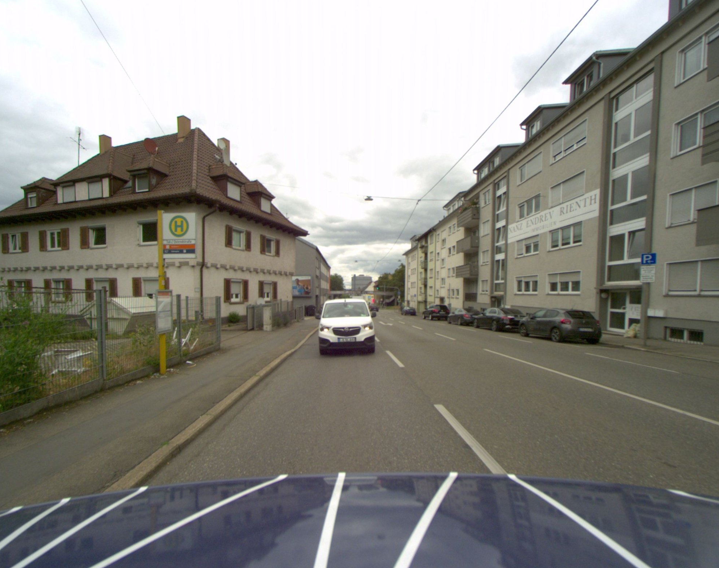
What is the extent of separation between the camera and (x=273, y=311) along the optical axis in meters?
17.4

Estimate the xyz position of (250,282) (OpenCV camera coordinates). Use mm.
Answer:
(-6663, -25, 19704)

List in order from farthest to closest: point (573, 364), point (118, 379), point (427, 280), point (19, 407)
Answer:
point (427, 280) → point (573, 364) → point (118, 379) → point (19, 407)

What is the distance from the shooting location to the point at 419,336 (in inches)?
652

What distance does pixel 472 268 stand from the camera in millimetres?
33240

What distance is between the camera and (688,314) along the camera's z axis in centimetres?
1315

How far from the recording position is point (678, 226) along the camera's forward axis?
45.6 ft

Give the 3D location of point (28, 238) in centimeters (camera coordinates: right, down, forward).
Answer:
(-2034, -273, 1948)

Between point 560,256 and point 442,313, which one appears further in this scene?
point 442,313

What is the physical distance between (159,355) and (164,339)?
0.35m

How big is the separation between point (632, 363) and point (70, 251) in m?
26.2

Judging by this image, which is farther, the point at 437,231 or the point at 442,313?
the point at 437,231

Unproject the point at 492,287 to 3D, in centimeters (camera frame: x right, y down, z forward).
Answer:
(1171, 39, 3004)

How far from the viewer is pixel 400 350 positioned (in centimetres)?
1166

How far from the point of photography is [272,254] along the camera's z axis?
72.3 ft

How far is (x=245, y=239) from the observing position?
19105 mm

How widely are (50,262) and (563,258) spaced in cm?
3061

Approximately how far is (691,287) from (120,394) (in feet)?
60.8

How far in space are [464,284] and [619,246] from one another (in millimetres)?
19923

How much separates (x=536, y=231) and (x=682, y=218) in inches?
397

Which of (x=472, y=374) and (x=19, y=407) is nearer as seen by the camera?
(x=19, y=407)

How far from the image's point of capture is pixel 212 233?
1656 cm

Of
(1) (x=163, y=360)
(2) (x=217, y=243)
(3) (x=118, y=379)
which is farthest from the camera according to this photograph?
(2) (x=217, y=243)
